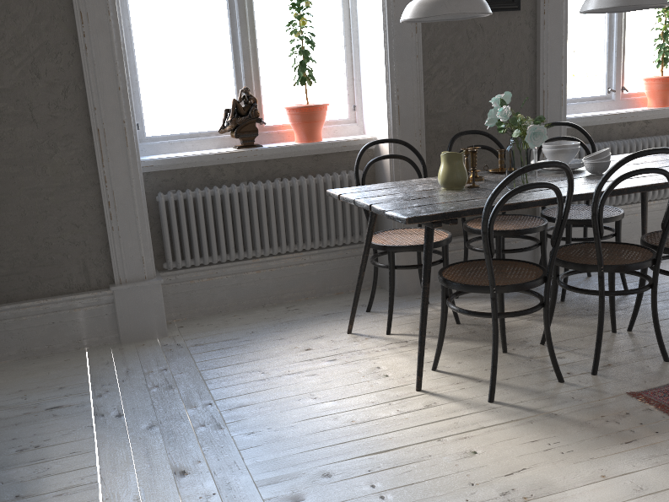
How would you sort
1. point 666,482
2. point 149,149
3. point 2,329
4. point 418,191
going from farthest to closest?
1. point 149,149
2. point 2,329
3. point 418,191
4. point 666,482

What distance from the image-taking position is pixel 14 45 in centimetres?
346

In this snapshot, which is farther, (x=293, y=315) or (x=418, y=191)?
(x=293, y=315)

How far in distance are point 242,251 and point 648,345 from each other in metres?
2.11

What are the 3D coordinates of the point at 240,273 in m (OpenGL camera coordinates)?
(-0.53, -0.13, -4.22)

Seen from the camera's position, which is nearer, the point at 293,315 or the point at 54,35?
the point at 54,35

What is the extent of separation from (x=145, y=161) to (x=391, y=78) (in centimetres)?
138

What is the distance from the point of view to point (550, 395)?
2.90 meters

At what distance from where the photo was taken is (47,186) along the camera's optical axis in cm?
362

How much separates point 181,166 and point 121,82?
0.57m

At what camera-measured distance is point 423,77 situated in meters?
4.16

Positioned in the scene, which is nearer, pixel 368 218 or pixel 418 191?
pixel 418 191

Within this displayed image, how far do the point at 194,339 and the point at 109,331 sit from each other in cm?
44

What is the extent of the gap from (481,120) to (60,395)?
8.86 feet

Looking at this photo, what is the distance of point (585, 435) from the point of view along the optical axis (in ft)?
8.43

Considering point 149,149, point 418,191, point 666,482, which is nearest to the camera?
point 666,482

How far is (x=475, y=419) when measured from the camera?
2.74 m

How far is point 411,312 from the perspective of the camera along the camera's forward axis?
13.2ft

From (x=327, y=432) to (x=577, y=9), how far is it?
7696 millimetres

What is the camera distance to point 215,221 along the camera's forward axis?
13.6 feet

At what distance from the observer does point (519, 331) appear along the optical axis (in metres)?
3.61

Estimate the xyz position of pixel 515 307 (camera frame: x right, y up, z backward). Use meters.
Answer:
(0.97, -0.30, -3.98)

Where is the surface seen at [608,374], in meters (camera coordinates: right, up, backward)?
(1.13, -0.51, -3.06)
